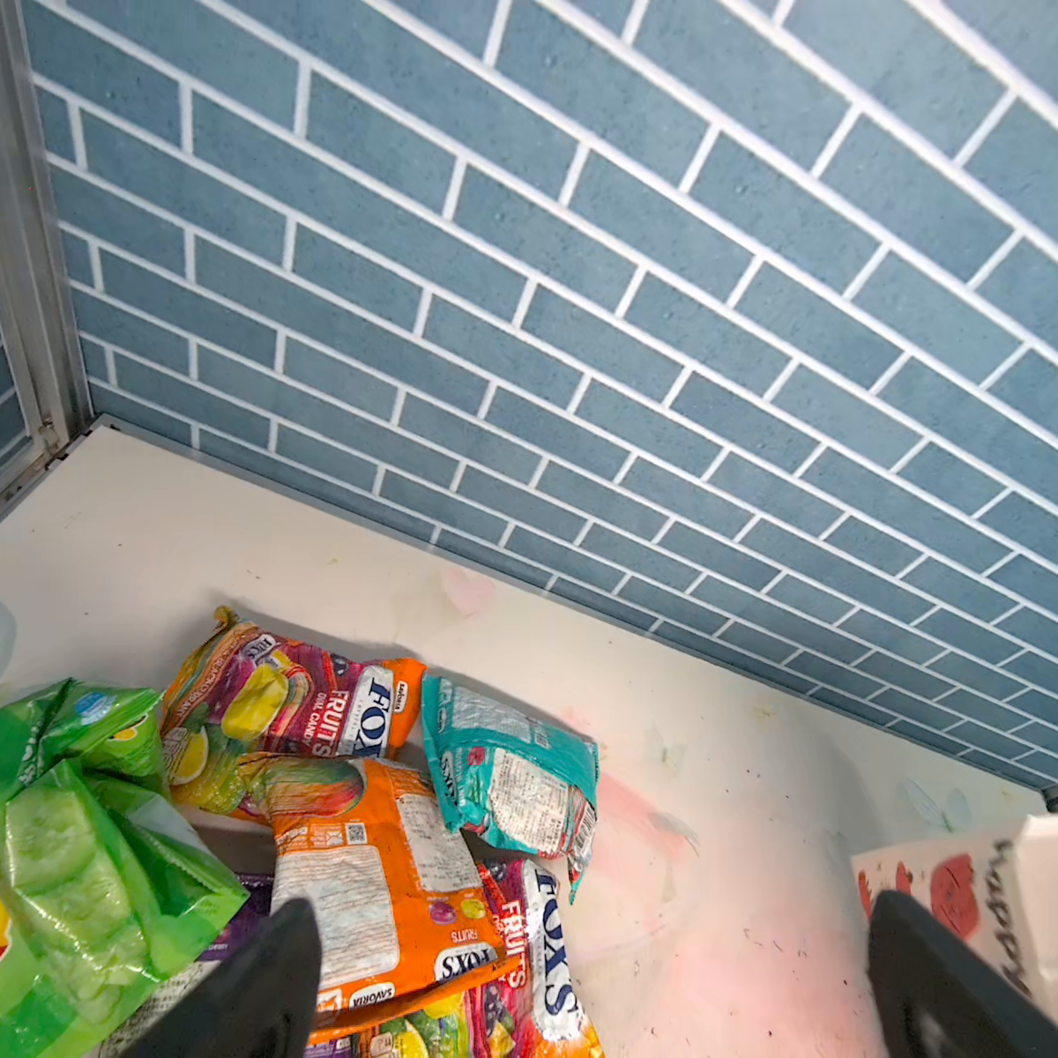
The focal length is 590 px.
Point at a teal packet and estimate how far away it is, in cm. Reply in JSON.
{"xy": [511, 769], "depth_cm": 39.9}
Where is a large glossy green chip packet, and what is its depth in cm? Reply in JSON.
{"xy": [6, 887], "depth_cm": 22.8}
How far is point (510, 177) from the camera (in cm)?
35.6
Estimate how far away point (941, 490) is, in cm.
48.2
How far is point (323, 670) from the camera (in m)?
0.409
